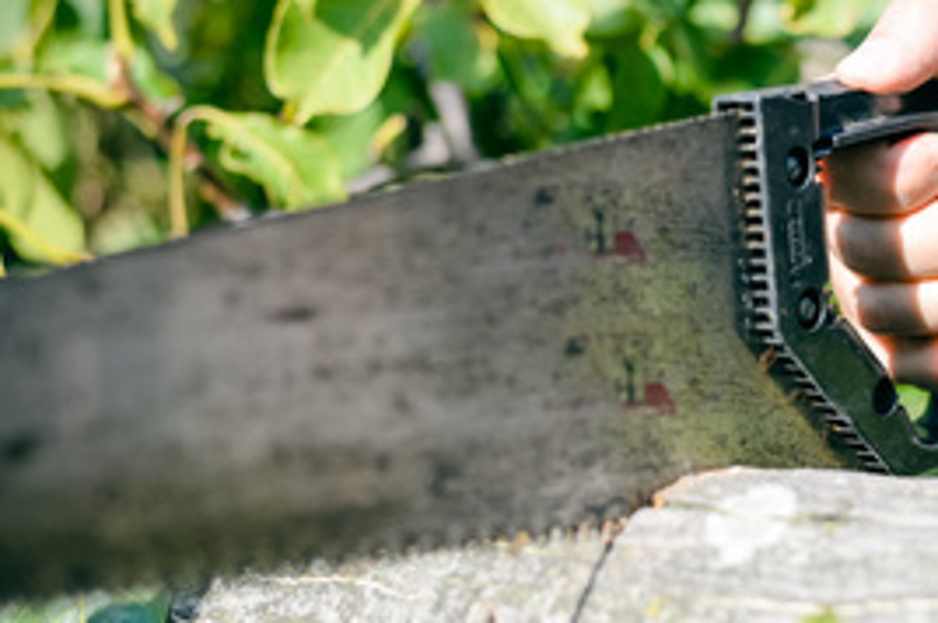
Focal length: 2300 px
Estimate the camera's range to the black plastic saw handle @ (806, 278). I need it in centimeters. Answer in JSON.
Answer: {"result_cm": 66.7}
